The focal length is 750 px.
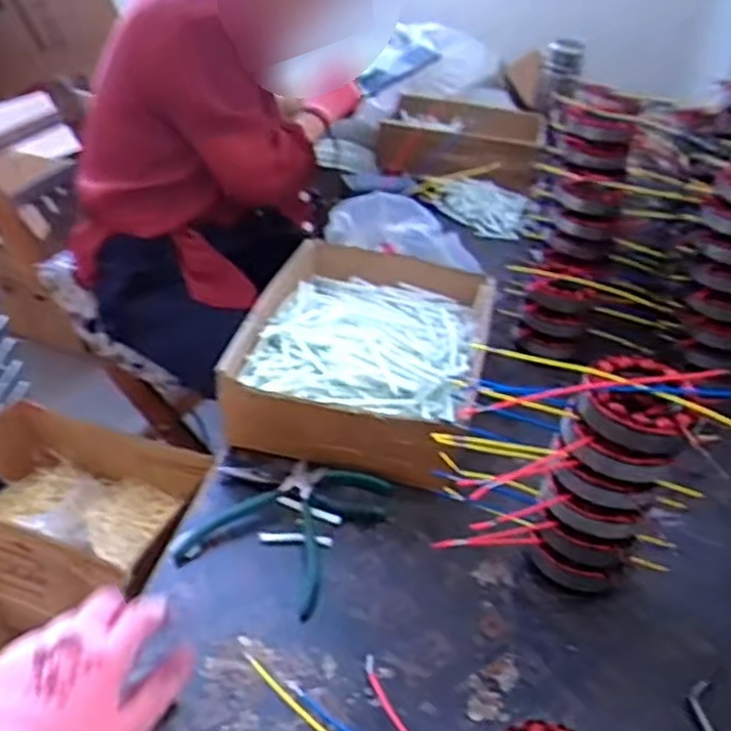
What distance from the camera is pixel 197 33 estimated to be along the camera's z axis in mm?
978

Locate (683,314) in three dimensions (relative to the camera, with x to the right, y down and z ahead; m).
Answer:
(0.369, -0.059, 0.867)

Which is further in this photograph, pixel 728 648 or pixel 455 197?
pixel 455 197

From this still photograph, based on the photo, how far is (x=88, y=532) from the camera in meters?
1.07

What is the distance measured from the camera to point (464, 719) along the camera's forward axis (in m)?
0.53

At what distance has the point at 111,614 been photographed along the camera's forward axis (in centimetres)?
43.8

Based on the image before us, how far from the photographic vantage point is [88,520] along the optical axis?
108.6cm

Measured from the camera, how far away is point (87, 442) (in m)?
1.20

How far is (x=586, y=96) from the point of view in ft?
3.35

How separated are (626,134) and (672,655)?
1.929 feet

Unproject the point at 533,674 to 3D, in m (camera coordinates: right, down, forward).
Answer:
(0.128, 0.235, 0.568)

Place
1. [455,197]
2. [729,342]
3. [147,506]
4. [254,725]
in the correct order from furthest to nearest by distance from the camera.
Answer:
[455,197]
[147,506]
[729,342]
[254,725]

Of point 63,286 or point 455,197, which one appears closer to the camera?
point 63,286

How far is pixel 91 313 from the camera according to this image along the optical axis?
115.7 centimetres

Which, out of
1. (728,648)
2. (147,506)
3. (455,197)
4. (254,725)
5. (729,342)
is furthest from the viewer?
(455,197)

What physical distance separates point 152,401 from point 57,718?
907 millimetres

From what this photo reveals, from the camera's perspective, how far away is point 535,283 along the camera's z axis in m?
0.89

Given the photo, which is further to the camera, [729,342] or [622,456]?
[729,342]

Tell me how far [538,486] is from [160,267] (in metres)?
0.70

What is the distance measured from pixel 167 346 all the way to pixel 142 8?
1.550 feet

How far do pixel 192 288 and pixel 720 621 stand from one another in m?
0.79

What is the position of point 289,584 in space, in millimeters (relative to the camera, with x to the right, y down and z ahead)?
(-62, 179, 610)

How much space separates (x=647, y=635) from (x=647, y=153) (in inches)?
28.45
